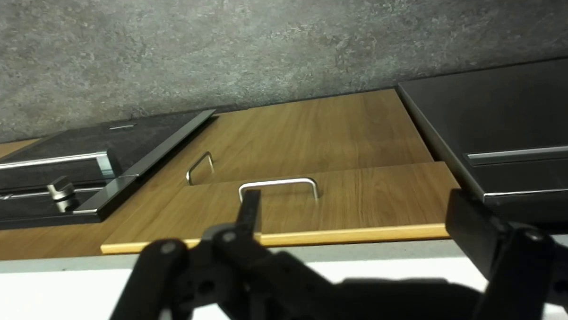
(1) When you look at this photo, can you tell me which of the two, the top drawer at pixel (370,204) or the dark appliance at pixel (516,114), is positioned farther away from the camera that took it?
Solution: The dark appliance.
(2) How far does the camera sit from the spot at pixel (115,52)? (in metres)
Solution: 1.22 metres.
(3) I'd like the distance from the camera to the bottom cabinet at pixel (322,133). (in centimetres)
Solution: 78 centimetres.
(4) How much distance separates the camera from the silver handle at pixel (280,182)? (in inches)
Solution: 18 inches.
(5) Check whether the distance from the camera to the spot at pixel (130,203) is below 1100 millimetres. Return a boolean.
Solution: True
